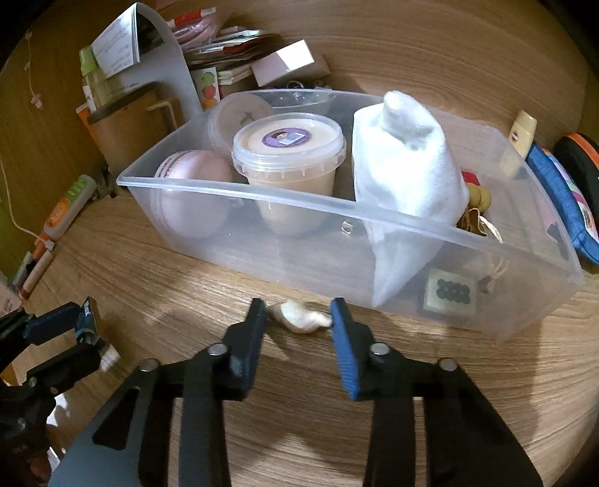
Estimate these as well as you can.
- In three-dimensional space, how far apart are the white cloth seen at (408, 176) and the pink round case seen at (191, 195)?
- They're about 3.6 in apart.
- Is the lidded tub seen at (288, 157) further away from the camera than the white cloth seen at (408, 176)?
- Yes.
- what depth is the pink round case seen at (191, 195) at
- Maybe 3.7 in.
